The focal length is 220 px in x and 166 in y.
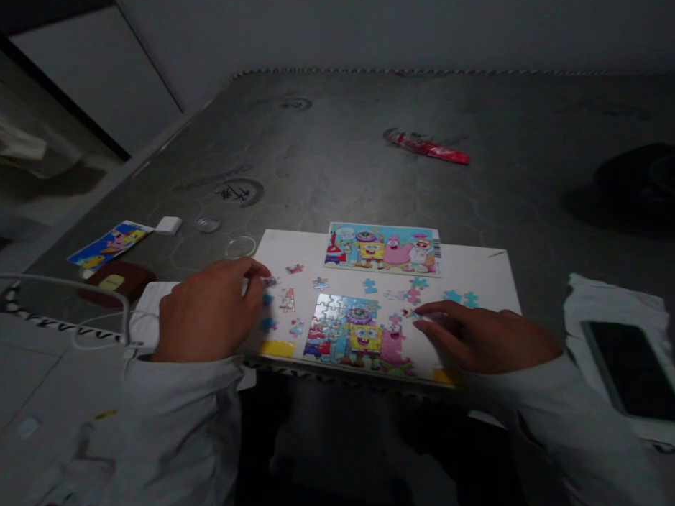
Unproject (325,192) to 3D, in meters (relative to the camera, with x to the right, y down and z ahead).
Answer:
(-0.034, -0.204, 0.574)

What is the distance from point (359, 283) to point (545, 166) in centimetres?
70.0

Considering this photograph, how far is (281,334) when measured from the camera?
255 millimetres

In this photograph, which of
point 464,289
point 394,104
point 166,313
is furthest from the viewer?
point 394,104

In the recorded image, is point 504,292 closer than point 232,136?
Yes

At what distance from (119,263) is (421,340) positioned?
58.7 centimetres

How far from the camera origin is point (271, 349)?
0.247 m

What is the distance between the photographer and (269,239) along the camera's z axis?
327mm

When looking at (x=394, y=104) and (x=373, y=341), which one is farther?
(x=394, y=104)

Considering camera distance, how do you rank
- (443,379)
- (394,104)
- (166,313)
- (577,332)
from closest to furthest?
(166,313) < (443,379) < (577,332) < (394,104)

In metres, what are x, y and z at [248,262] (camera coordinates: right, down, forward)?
(-0.093, 0.014, 0.221)

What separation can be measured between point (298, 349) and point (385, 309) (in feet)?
0.396

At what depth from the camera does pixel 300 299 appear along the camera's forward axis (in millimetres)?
279

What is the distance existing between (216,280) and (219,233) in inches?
14.10

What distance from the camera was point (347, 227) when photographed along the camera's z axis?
346 millimetres

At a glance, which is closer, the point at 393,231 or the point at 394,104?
the point at 393,231

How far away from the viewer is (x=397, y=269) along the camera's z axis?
309 mm

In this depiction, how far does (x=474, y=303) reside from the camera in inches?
11.35

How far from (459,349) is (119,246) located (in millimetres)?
658

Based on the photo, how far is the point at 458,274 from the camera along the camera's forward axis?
0.310 meters

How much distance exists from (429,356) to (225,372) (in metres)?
0.212

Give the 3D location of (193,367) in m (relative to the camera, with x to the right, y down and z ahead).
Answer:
(-0.098, 0.103, 0.138)

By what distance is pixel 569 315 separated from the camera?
419mm
